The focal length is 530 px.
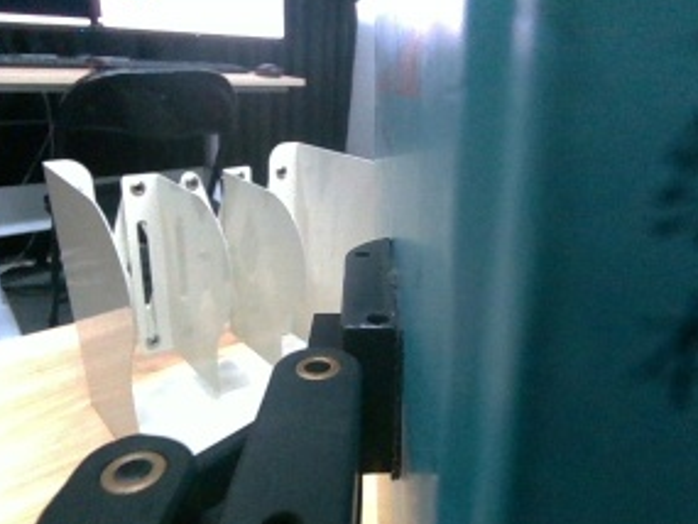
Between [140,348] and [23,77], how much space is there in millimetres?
1175

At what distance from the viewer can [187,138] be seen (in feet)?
4.708

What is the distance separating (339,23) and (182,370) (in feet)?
7.113

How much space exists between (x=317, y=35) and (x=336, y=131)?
418 millimetres

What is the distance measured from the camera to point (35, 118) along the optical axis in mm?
1763

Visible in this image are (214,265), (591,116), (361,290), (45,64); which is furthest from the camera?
(45,64)

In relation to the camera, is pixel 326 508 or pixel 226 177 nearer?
pixel 326 508

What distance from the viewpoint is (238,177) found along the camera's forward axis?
38.1 cm

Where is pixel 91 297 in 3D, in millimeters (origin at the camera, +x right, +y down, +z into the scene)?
(-141, 20, 295)

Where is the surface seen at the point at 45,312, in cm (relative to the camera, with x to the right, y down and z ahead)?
(-96.6, 16.1, 171.7)

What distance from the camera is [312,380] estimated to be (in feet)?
0.254

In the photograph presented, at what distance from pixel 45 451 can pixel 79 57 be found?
149.4 cm

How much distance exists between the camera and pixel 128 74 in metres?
1.132

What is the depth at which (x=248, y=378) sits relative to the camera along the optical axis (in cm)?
41.7

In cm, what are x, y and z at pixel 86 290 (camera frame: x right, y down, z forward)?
(-14.7, 1.6, 30.2)

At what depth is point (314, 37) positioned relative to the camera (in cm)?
222.8

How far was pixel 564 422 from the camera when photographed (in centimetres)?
4.2

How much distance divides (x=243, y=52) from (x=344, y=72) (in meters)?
0.513

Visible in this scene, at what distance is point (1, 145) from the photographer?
1.726 metres

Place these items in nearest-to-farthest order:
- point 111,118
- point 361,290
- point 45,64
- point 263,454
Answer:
point 263,454
point 361,290
point 111,118
point 45,64

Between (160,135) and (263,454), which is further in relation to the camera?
(160,135)

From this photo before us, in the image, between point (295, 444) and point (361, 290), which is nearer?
point (295, 444)

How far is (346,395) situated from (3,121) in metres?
2.011
